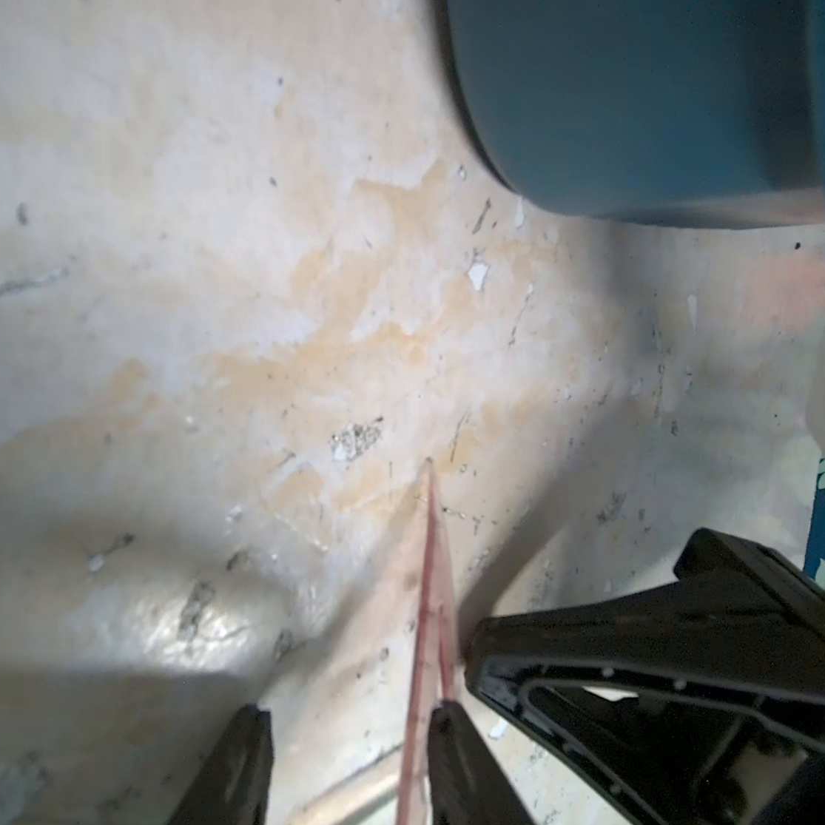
Input: right or left: which way should the dark teal storage box at (x=668, y=115) be moved, in this photo, to come into line with the gripper?
Output: left
Input: Keeping the dark teal storage box at (x=668, y=115) where it is, which way must the triangle at (x=432, y=606) be moved to reach it, right or left?
Output: right
Input: Considering only the image's vertical axis, to reach the dark teal storage box at (x=668, y=115), which way does the triangle at (x=432, y=606) need to move?
Output: up
Input: To reach the dark teal storage box at (x=668, y=115), which is stationary, would the triangle at (x=432, y=606) move closer to the camera or farther from the camera?
Output: closer
